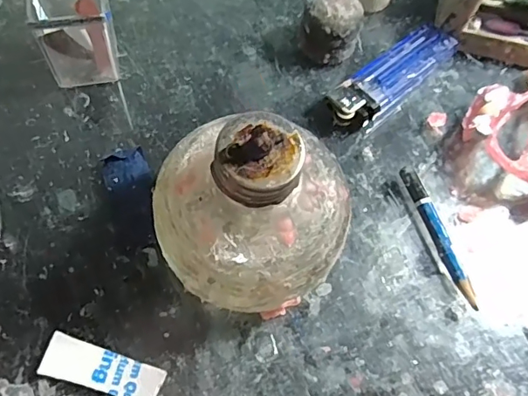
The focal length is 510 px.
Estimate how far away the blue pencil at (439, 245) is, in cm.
22.5
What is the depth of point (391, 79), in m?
0.257
